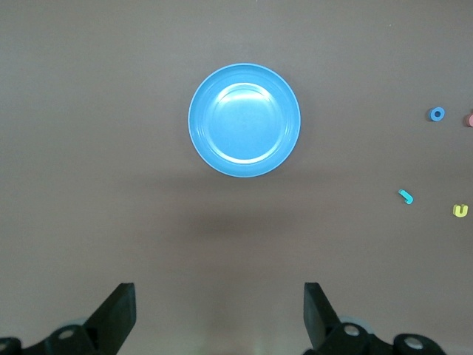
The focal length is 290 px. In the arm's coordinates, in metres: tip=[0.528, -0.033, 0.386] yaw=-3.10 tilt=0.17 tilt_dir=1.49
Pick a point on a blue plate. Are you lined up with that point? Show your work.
Blue plate: at (244, 110)
Where the gripper would land: (237, 161)
Gap right in the picture ≈ 0.015 m
Gap up in the picture ≈ 0.091 m
Picture right, in the arm's axes = (cos(yaw), sin(yaw)) = (cos(-3.10), sin(-3.10)) = (-0.999, -0.042)
Picture up, in the arm's axes = (-sin(yaw), cos(yaw)) = (0.042, -0.999)
Move = gap right · picture right + gap up · picture up = 0.015 · (-0.999, -0.042) + 0.091 · (0.042, -0.999) = (-0.011, -0.092) m
Target = tip + move = (0.528, -0.033) + (-0.011, -0.092) = (0.517, -0.125) m
Distance to move = √((-0.011)² + (-0.092)²) = 0.093 m
Lined up (within 0.02 m)? 0.093 ≥ 0.02, so no
